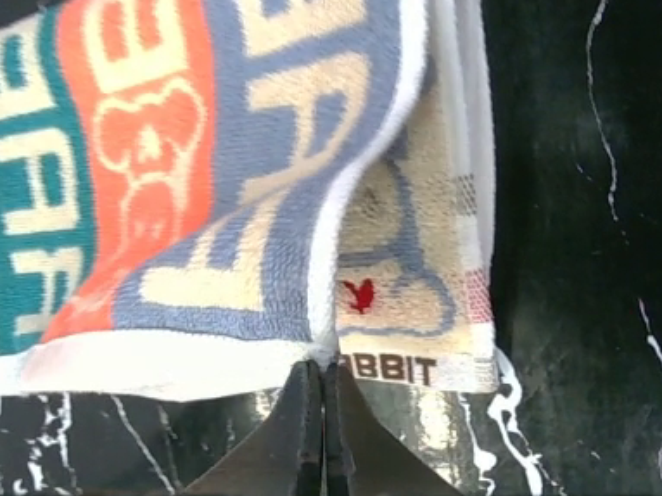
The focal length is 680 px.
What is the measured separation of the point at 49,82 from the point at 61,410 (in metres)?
0.142

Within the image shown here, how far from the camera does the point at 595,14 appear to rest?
17.2 cm

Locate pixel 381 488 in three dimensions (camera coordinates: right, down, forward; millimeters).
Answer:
(6, 29, 80)

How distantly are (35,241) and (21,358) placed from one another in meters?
0.048

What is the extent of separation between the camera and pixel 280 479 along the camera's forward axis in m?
0.083

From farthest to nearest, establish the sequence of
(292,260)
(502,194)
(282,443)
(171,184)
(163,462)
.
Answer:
1. (163,462)
2. (171,184)
3. (502,194)
4. (292,260)
5. (282,443)

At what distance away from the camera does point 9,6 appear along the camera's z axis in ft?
0.852

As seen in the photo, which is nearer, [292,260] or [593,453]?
[292,260]

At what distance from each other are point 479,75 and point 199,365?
102 mm

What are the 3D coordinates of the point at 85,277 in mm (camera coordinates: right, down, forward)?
(-88, 11, 241)

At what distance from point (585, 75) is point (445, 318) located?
0.072 meters

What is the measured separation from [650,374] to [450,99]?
0.299 ft

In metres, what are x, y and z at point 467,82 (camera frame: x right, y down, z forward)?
(0.034, -0.042, 0.173)

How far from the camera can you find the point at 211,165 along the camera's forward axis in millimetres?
203

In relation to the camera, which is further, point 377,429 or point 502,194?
point 502,194

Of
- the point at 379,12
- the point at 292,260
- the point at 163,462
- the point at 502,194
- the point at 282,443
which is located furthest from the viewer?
the point at 163,462

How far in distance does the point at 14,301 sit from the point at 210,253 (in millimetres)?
136

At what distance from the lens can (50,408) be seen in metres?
0.292

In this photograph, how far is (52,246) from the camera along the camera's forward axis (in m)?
0.245

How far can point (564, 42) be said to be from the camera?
0.176 metres

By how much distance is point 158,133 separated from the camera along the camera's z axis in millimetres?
212

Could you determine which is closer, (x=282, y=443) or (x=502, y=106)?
(x=282, y=443)

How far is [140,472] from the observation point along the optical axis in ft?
0.899
